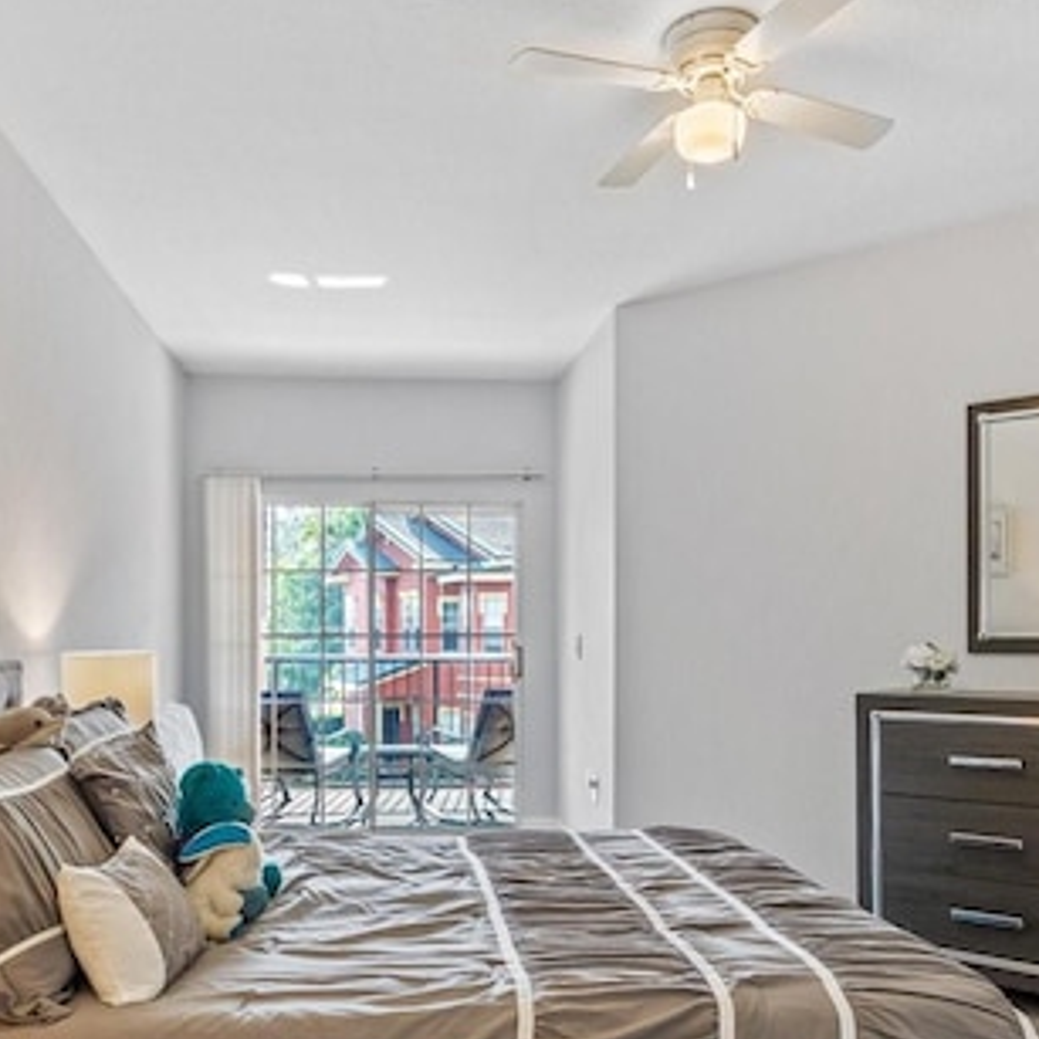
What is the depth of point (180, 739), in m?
3.826
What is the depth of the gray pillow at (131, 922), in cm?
170.3
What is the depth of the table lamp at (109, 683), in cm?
347.7
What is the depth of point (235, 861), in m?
2.158
